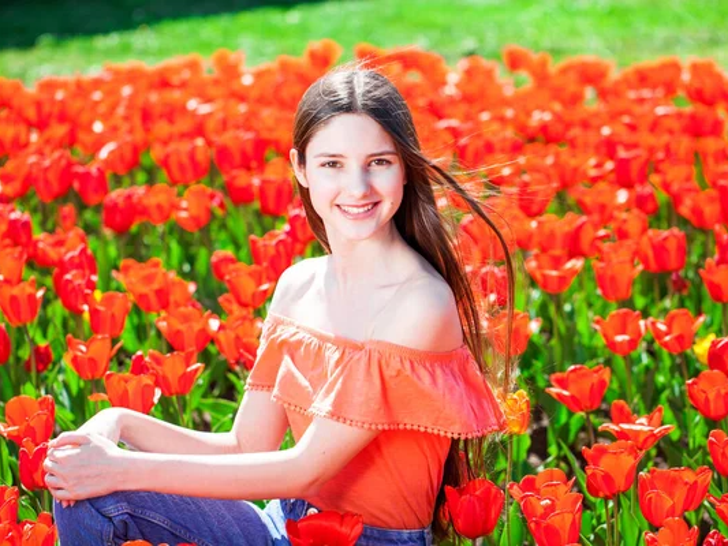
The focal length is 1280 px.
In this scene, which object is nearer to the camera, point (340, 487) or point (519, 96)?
point (340, 487)

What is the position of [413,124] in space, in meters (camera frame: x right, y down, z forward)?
(0.10, -0.29, 2.53)

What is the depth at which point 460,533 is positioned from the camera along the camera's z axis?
233cm

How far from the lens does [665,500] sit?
7.50 feet

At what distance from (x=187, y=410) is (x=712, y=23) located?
8638 mm

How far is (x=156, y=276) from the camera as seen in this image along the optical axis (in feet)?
11.2

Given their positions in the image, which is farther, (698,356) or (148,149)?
(148,149)

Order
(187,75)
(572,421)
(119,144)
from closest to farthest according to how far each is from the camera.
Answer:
(572,421)
(119,144)
(187,75)

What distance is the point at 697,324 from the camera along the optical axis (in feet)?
10.2

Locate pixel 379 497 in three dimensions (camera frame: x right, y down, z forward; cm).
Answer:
(3, 44, 250)

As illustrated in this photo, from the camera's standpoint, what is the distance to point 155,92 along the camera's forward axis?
6.35 meters

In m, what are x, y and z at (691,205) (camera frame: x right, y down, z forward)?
(1.03, -0.21, 4.03)

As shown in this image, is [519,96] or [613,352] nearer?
[613,352]

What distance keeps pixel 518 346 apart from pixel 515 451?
26cm

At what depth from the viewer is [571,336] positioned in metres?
3.71

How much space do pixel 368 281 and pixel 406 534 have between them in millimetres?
499

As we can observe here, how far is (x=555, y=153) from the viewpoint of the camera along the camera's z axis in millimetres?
4836

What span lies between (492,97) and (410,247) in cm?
358

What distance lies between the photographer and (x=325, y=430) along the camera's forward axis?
2384mm

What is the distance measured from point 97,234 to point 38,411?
2.46 meters

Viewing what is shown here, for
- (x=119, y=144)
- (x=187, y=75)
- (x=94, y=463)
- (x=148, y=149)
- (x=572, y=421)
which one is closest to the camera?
(x=94, y=463)

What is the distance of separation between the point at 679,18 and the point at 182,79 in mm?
6059

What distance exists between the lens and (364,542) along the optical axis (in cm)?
247
